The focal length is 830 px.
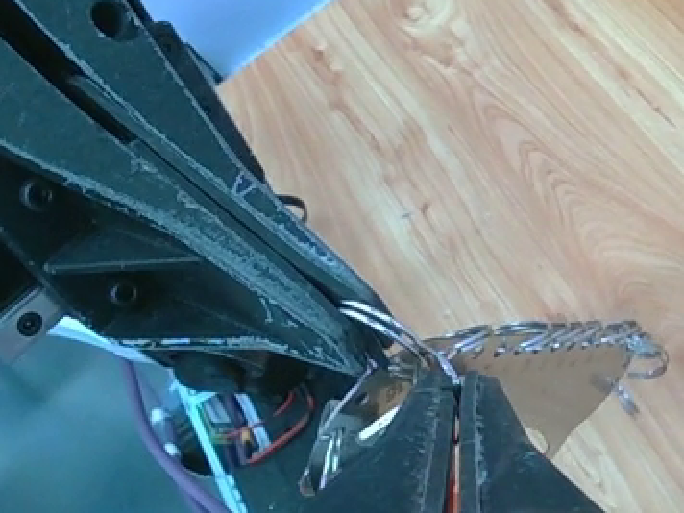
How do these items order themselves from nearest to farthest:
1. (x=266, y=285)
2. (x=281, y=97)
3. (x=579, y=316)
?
(x=266, y=285)
(x=579, y=316)
(x=281, y=97)

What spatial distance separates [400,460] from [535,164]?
0.474 metres

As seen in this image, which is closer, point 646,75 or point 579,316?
point 579,316

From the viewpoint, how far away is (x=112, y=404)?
62.8 cm

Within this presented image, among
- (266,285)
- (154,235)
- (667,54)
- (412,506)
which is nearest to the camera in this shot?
(412,506)

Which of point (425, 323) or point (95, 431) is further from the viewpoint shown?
point (95, 431)

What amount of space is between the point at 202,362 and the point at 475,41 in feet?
1.040

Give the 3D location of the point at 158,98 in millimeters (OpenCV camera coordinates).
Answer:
(-34, -30, 163)

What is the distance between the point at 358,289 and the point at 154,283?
0.065m

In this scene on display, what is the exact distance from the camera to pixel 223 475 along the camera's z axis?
1.843ft

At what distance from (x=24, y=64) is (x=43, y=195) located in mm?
34

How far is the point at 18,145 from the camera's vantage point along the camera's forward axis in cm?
15.6

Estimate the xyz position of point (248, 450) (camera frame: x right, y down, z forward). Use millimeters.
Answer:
(-61, 131, 563)

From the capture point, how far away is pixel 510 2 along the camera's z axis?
60.7 centimetres

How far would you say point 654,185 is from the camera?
505 millimetres

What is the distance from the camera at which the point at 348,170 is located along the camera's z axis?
61.5cm

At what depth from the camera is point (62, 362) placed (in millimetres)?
665

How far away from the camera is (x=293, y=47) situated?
68.6 cm

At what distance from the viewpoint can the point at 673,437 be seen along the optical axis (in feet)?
1.456

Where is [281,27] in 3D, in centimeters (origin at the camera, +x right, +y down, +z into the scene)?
(-5.1, -20.4, 76.3)

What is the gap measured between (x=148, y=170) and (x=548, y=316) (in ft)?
1.275

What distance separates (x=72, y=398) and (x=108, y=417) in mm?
42
